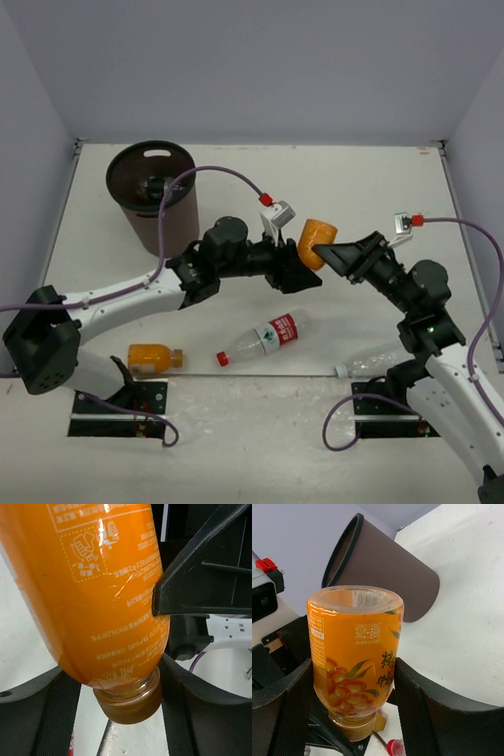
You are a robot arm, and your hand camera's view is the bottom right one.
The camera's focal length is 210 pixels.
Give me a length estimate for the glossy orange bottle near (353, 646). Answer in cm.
around 11.5 cm
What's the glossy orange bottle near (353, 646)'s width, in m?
around 0.051 m
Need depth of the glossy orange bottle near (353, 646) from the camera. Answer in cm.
around 11.0 cm
